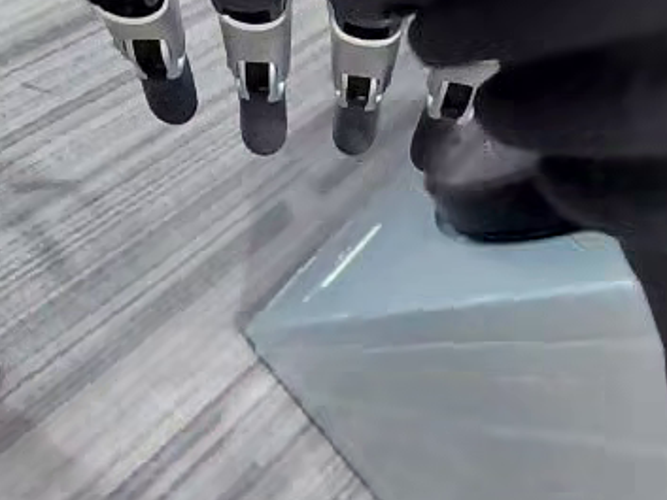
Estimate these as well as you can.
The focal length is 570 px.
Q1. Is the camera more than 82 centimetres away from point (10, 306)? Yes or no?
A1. no

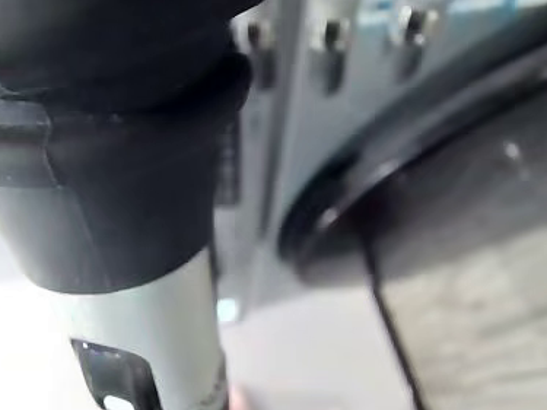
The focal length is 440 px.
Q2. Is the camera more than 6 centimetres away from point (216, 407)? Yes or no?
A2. yes

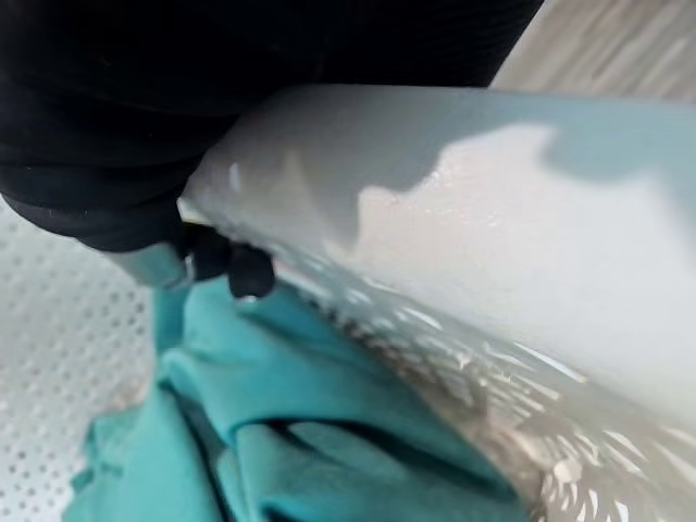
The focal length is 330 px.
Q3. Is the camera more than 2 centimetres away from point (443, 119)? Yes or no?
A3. yes

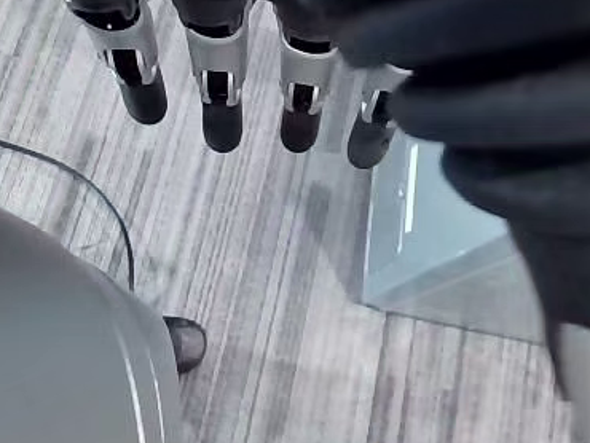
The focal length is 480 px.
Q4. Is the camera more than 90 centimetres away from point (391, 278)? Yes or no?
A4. no

